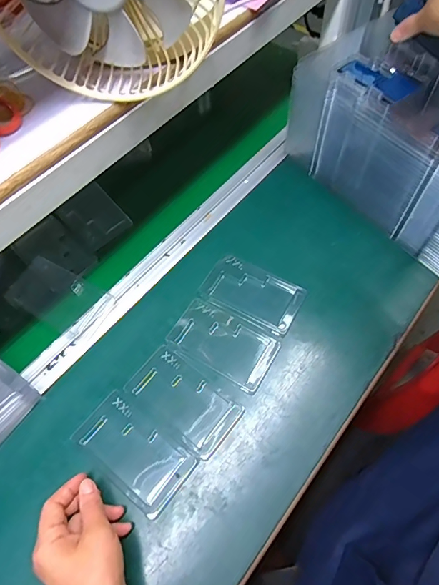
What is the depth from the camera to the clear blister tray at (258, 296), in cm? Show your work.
Opposite edges: (209, 272), (296, 315)
Physical size across the line of sight ~ 12.9 cm
Size in the image = sqrt((296 - 209)**2 + (315 - 272)**2) = 97 px
Focal length ~ 400 px
Distance from the camera = focal length * physical size / size in the image = 400 * 12.9 / 97 = 53.2 cm
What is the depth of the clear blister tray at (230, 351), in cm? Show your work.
Opposite edges: (180, 317), (268, 370)
Physical size across the line of sight ~ 12.9 cm
Size in the image = sqrt((268 - 180)**2 + (370 - 317)**2) = 103 px
Distance from the camera = focal length * physical size / size in the image = 400 * 12.9 / 103 = 50.1 cm
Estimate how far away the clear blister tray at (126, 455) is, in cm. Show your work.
Opposite edges: (91, 413), (176, 491)
Physical size across the line of sight ~ 12.8 cm
Size in the image = sqrt((176 - 91)**2 + (491 - 413)**2) = 115 px
Distance from the camera = focal length * physical size / size in the image = 400 * 12.8 / 115 = 44.5 cm
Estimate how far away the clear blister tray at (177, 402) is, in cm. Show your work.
Opposite edges: (142, 365), (226, 436)
Physical size across the line of sight ~ 12.9 cm
Size in the image = sqrt((226 - 142)**2 + (436 - 365)**2) = 110 px
Distance from the camera = focal length * physical size / size in the image = 400 * 12.9 / 110 = 46.9 cm
